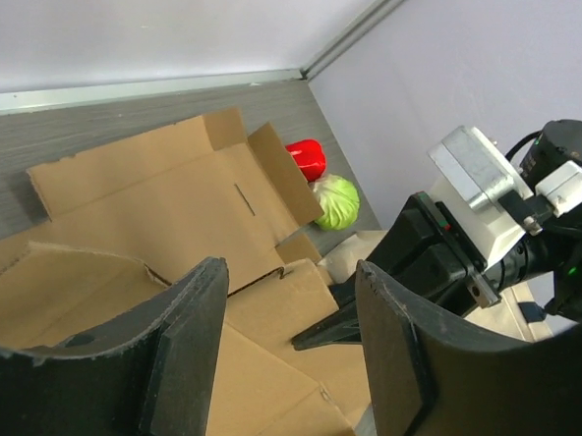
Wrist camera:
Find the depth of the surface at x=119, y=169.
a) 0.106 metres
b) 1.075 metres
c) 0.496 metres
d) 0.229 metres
c
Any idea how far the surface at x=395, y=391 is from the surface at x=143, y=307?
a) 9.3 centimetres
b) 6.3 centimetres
b
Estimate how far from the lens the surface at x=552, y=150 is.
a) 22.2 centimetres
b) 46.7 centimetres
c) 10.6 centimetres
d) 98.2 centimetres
a
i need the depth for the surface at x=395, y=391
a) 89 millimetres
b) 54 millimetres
a
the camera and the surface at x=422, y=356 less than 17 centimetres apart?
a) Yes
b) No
a
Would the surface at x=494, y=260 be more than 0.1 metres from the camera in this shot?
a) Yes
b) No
a
